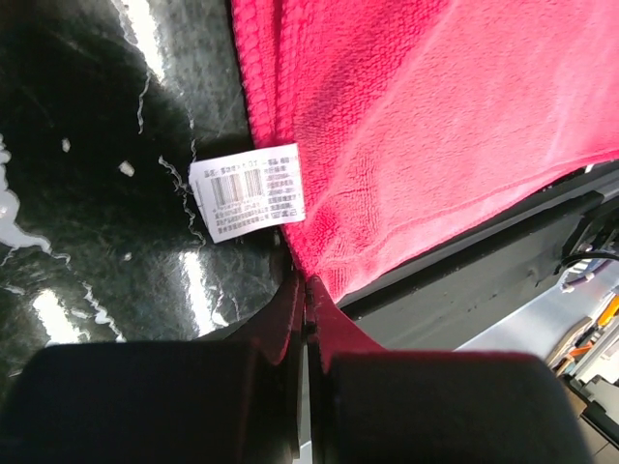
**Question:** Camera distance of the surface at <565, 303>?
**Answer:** 510 mm

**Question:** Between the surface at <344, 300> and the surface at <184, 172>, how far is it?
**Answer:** 130 mm

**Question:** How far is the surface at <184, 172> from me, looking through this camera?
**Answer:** 112 mm

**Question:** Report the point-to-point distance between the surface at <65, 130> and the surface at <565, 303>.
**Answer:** 597 mm

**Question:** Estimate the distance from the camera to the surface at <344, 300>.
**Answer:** 215 mm

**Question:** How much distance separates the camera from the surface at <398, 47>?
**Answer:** 122 mm

